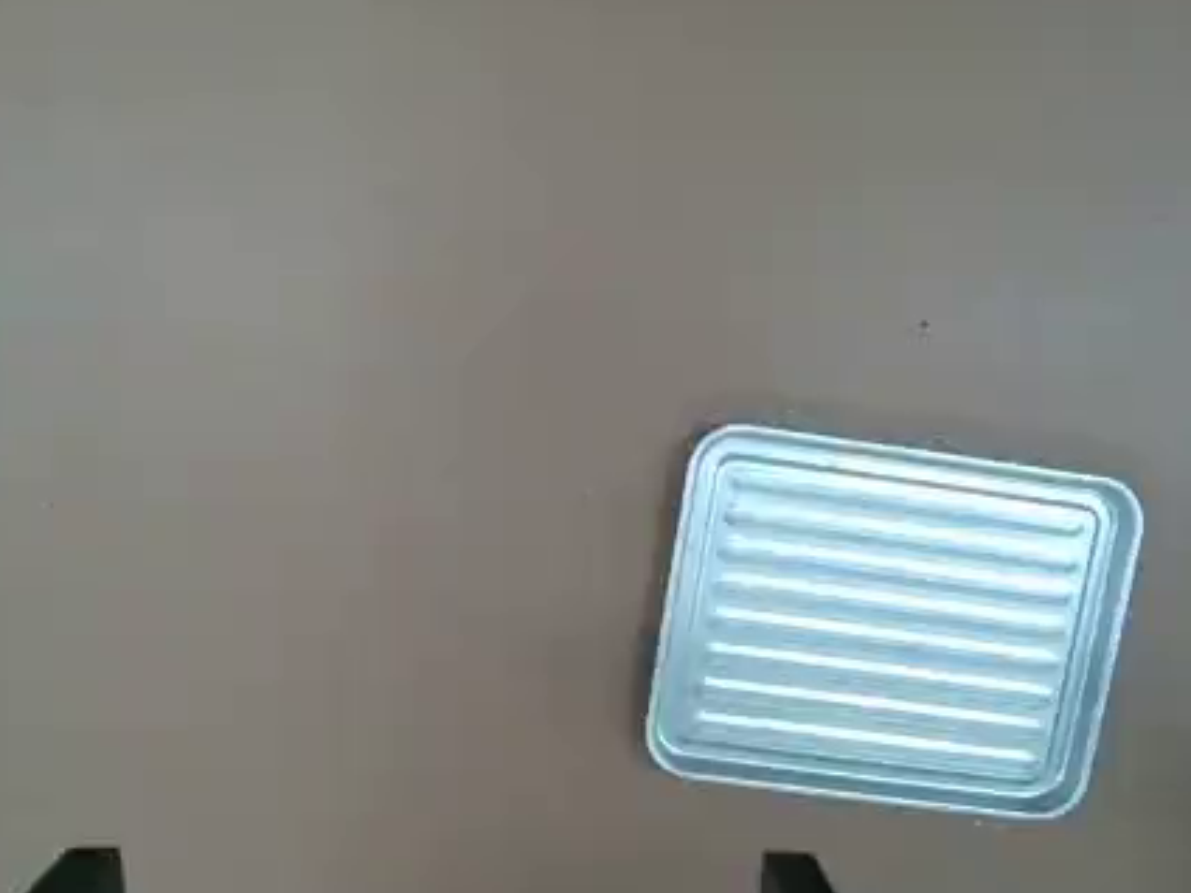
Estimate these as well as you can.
Query: Can the hand, opened 20 inches, get around the ribbed silver tray at 891,633? Write 1 for yes and 0 for no.
Result: 1
Query: How far is the ribbed silver tray at 891,633 from me, looking through this camera in inches? Tell me briefly.
Result: Somewhere near 24.1 inches.
